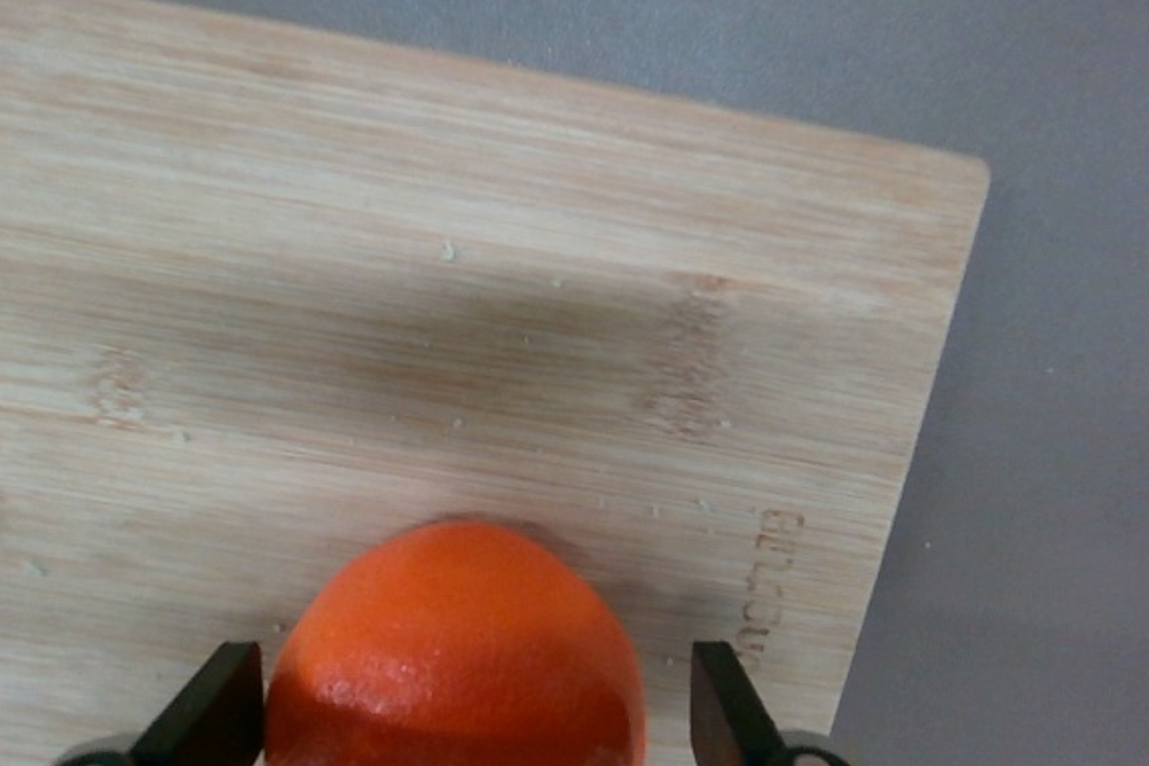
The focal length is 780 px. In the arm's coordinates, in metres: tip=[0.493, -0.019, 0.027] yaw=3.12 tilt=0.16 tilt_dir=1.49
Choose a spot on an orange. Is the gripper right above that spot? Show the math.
Orange: at (454, 684)
Where the gripper would land: (478, 663)
Offset right in the image ≈ -0.001 m
Offset up in the image ≈ 0.016 m (measured in the arm's xy plane; from this camera angle, the point appears below the landing spot)
Image right, in the arm's axes = (cos(yaw), sin(yaw)) = (cos(3.12), sin(3.12)) = (-1.000, 0.022)
Image up, in the arm's axes = (-sin(yaw), cos(yaw)) = (-0.022, -1.000)
Move = offset right · image right + offset up · image up = -0.001 · (-1.000, 0.022) + 0.016 · (-0.022, -1.000) = (0.001, -0.016) m
New position = tip + move = (0.493, -0.019) + (0.001, -0.016) = (0.494, -0.035) m
Distance to move = √(0.001² + (-0.016)²) = 0.016 m
Lined up (within 0.02 m)? 0.016 < 0.02, so yes
